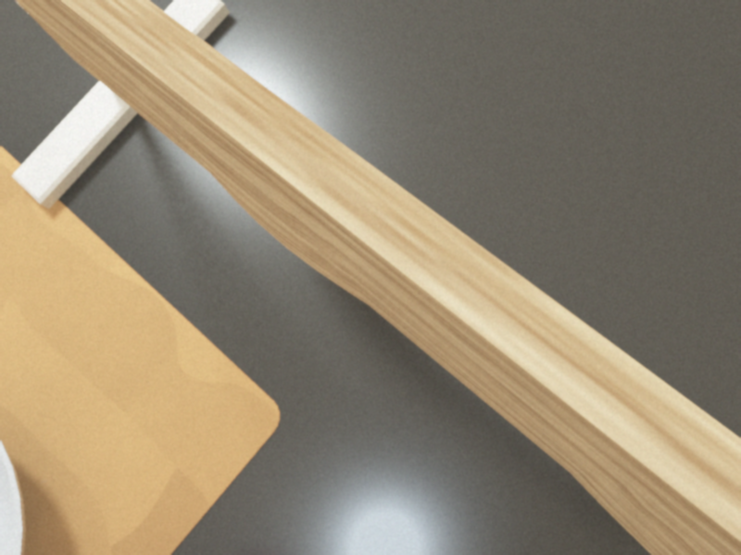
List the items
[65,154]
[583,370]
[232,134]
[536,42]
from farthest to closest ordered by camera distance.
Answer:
[65,154]
[536,42]
[232,134]
[583,370]

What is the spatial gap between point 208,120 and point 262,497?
0.255 metres

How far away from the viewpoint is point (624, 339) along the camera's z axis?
330 mm

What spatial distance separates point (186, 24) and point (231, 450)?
25.0 cm

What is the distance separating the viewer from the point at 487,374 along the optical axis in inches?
5.60

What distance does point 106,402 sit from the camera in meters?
0.378

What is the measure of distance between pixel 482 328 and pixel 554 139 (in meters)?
0.280

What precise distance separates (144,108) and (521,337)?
0.506 ft

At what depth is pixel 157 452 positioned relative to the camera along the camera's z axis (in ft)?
1.194

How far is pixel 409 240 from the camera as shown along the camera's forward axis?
11.3cm

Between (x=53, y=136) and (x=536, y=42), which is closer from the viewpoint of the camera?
(x=536, y=42)

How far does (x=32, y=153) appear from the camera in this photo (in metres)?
0.421

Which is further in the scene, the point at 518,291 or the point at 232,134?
the point at 232,134

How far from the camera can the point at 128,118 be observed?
0.423 m

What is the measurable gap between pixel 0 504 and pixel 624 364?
36.5cm

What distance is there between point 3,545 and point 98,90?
0.257 metres

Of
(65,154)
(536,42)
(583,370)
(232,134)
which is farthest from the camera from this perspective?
(65,154)

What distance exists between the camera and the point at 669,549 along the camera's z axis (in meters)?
0.149

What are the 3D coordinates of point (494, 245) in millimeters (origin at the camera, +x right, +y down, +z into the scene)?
(62, -16, 357)

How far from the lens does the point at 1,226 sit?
0.426 m

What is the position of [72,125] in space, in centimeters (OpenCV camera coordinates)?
(-17.6, -9.0, 42.1)

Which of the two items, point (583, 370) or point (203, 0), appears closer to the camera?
point (583, 370)

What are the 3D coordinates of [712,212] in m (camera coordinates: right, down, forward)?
(0.163, -0.031, 0.338)
